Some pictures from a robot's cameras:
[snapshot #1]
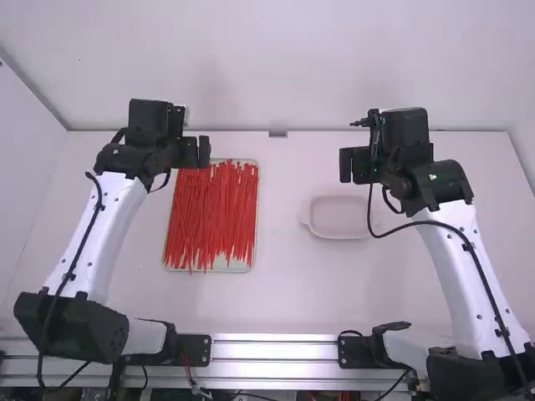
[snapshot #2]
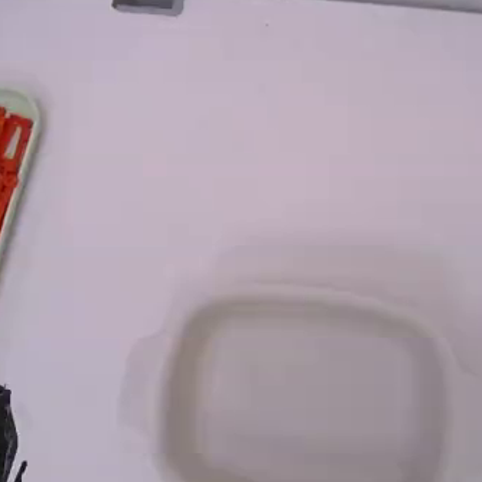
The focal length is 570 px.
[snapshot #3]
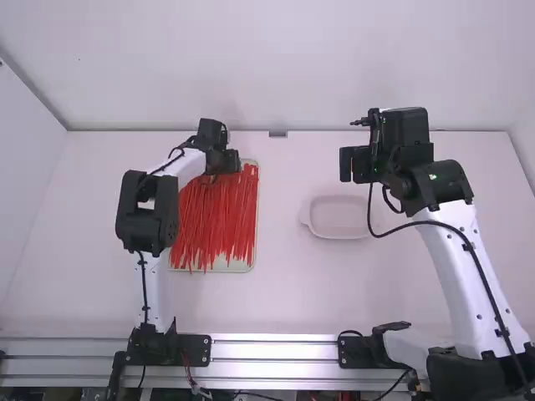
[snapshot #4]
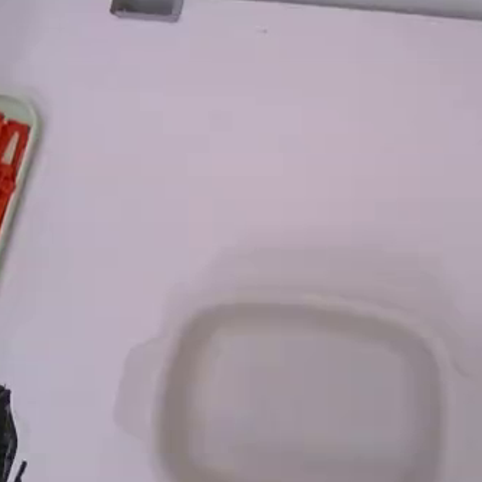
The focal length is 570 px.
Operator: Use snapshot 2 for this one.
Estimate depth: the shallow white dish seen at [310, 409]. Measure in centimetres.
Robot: Roughly 39.6 cm.
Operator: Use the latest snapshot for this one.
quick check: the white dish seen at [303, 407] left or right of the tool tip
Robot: Right.
